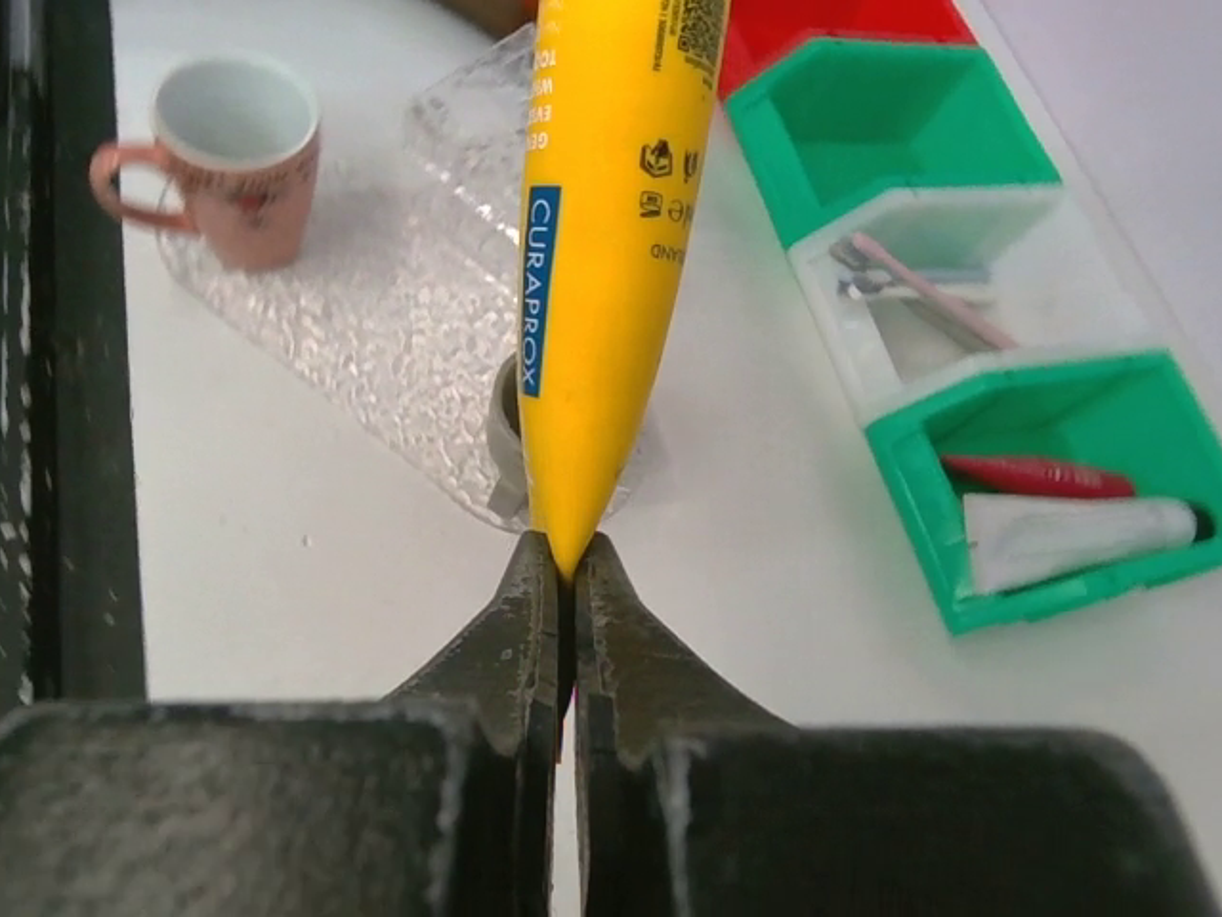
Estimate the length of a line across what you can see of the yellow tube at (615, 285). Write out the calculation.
Physical span ≈ 2.3 cm
Opposite edges: (523, 276), (677, 292)
Span in the image = √((677 - 523)² + (292 - 276)²) = 155 px
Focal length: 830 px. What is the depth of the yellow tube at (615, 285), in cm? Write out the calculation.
Depth = focal length × physical span / span in the image = 830 × 2.3 / 155 = 12.3 cm
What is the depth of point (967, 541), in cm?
41.3
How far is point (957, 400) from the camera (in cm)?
42.4
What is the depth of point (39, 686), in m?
0.325
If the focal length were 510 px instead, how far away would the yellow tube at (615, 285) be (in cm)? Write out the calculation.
Depth = focal length × physical span / span in the image = 510 × 2.3 / 155 = 7.6 cm
